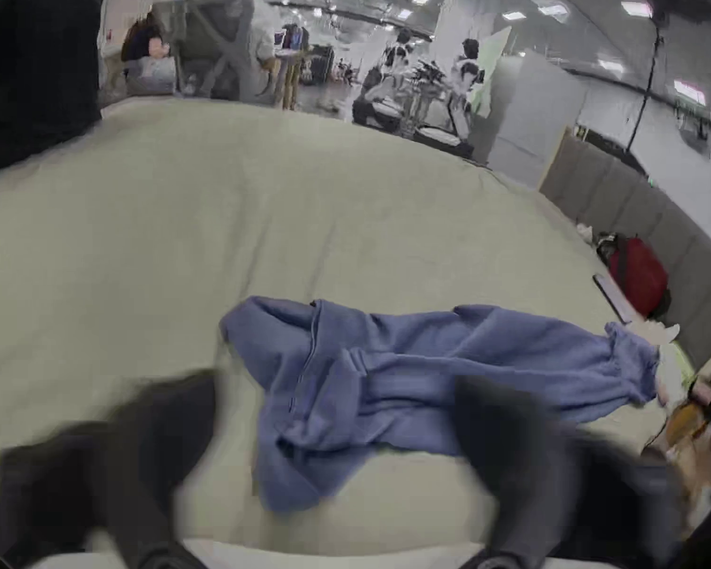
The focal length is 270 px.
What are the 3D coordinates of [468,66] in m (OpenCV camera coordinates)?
(1.273, -2.255, 2.061)

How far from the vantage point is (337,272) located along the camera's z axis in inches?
10.70

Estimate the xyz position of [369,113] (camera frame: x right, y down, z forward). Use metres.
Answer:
(0.227, -2.280, 3.127)

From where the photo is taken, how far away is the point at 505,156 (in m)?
2.73

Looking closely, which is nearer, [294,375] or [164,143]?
[294,375]

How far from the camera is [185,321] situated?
179 millimetres

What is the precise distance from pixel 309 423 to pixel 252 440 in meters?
0.04

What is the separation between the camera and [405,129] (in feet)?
11.13

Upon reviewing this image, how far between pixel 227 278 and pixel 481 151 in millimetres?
3629

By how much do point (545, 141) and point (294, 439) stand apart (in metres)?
3.80

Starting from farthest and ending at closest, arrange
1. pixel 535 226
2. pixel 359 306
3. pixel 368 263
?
pixel 535 226 > pixel 368 263 > pixel 359 306

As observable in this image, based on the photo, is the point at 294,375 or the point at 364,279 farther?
the point at 364,279

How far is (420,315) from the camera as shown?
0.23 meters

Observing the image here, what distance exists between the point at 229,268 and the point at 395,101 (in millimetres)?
4166

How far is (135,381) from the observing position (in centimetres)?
13.2

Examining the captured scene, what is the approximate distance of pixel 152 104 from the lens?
0.62m

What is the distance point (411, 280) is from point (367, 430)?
179mm

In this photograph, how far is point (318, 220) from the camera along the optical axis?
33.3cm

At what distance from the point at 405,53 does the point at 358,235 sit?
3.80 meters

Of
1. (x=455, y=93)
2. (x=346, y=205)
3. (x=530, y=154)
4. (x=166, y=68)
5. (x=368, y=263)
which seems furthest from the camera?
(x=530, y=154)

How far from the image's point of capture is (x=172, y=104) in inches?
25.78

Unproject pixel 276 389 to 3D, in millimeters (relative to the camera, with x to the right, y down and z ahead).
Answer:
(-48, 67, 156)

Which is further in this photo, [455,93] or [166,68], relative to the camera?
[455,93]
